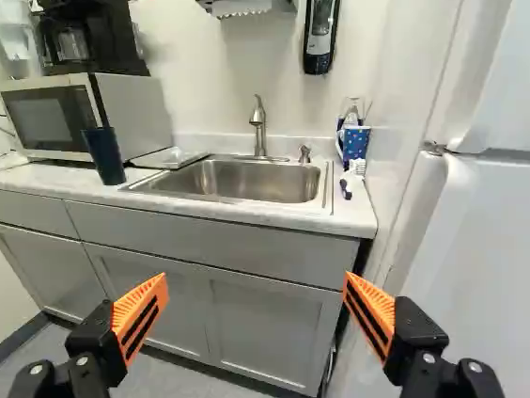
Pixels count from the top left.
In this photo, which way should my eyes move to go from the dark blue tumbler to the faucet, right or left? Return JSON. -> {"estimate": "right"}
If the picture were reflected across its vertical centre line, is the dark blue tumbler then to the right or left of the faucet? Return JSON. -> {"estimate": "right"}
